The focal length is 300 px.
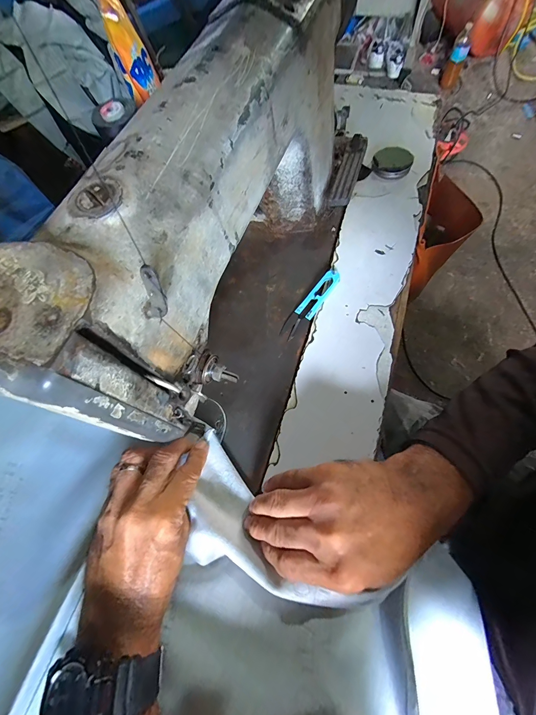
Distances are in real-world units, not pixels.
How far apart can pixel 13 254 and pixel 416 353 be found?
3.808 feet

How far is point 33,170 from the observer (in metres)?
1.59

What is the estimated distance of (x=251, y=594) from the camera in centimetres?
25.7

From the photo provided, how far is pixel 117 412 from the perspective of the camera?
0.14 meters

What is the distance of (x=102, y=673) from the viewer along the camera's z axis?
7.63 inches

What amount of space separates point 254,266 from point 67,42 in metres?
1.38

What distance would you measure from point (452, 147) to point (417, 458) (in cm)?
172.3

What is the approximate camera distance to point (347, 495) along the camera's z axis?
0.732ft

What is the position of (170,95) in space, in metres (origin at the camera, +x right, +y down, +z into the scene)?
(-0.054, -0.147, 0.168)

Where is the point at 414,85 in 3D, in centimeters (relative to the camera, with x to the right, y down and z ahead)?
(86.8, -160.8, 176.4)

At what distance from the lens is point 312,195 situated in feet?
1.19

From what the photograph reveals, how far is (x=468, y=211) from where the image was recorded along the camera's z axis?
46.8 cm

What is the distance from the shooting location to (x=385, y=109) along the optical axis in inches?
19.36

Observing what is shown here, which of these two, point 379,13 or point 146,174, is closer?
point 146,174

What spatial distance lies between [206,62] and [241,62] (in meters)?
0.02

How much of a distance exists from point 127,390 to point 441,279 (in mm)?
1317

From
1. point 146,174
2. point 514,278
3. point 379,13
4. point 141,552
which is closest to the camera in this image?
point 146,174

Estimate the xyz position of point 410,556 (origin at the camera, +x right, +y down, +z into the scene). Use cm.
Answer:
(10.1, 14.0, 21.6)

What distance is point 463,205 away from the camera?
0.47 meters

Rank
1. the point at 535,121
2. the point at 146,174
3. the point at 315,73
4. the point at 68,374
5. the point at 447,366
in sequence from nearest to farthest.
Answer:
the point at 68,374
the point at 146,174
the point at 315,73
the point at 447,366
the point at 535,121

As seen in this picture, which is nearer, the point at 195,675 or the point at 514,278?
the point at 195,675

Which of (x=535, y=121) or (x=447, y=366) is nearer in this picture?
(x=447, y=366)

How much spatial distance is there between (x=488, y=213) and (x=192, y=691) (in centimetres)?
166.9
